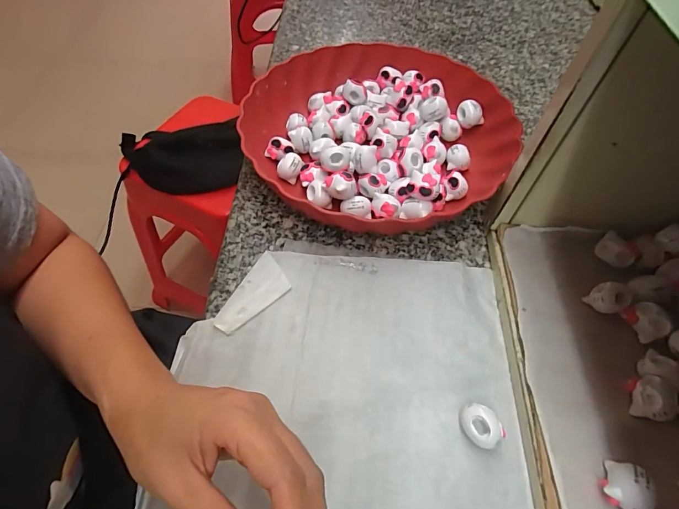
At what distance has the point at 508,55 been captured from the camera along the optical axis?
1.718ft

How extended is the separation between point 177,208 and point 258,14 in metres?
1.159

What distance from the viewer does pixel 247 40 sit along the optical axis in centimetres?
169.9

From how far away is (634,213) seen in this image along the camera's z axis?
28.9 cm

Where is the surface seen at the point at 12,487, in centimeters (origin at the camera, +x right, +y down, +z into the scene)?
(-16.6, 11.8, 19.2)

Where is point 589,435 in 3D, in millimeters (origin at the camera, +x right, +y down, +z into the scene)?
(144, 105, 245)

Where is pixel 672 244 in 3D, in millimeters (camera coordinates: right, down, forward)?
(225, -7, 291)

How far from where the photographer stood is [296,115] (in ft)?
1.325

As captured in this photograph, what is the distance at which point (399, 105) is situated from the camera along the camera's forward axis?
412 millimetres

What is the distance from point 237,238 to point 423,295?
159 mm

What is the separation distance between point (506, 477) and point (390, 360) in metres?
0.093

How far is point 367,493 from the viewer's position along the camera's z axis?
9.12 inches

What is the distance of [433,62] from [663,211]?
252 millimetres

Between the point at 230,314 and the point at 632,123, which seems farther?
the point at 230,314

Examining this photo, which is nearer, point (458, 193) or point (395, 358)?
point (395, 358)

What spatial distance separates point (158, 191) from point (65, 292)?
49.6 centimetres

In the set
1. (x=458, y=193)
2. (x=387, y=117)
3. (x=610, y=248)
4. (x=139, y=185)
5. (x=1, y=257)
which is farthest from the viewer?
(x=139, y=185)

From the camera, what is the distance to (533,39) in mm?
547

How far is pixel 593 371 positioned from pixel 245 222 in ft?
0.905

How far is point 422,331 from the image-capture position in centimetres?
29.1

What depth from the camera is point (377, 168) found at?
0.363 meters

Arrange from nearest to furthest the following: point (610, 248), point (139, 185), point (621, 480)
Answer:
point (621, 480)
point (610, 248)
point (139, 185)

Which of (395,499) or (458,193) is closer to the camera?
(395,499)
